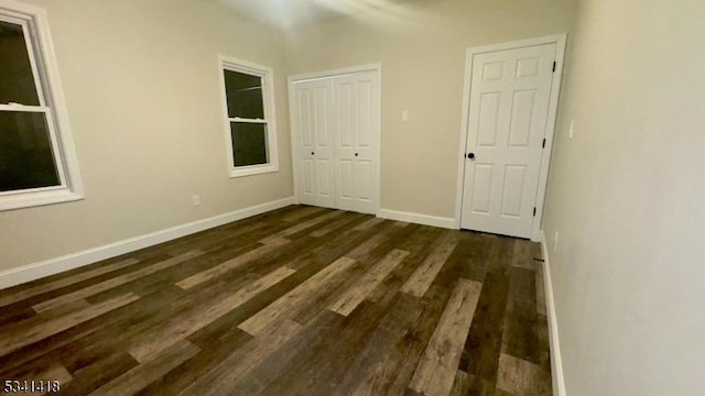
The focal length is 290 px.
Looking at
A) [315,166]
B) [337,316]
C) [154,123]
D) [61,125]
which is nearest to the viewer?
[337,316]

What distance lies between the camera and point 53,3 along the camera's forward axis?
229cm

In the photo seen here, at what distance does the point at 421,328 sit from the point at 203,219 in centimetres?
297

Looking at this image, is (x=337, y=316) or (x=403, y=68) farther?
(x=403, y=68)

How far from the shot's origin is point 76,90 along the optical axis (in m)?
2.46

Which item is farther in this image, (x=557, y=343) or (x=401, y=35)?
(x=401, y=35)

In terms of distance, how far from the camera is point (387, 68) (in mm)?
3602

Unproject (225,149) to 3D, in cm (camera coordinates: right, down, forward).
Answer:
(-165, -63, 370)

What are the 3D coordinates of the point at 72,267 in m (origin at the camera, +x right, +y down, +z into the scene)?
(-2.51, 0.63, 2.55)

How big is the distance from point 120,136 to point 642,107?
3633 mm

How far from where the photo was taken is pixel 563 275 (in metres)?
1.56

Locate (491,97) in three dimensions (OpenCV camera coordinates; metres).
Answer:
(1.49, -1.08, 3.06)

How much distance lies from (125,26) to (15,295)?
244 cm

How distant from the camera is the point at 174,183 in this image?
10.6 ft

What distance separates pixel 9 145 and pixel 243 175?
6.89ft

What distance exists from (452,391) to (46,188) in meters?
3.38

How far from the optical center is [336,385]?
1.35 m

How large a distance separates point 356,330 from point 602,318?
122 centimetres

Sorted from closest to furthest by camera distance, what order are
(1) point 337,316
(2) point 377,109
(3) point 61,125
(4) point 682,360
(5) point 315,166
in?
(4) point 682,360, (1) point 337,316, (3) point 61,125, (2) point 377,109, (5) point 315,166

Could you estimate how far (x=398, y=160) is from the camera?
3.78m

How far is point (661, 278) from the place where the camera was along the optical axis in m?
0.53

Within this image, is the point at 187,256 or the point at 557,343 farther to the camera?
the point at 187,256

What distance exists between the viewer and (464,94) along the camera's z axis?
319 centimetres
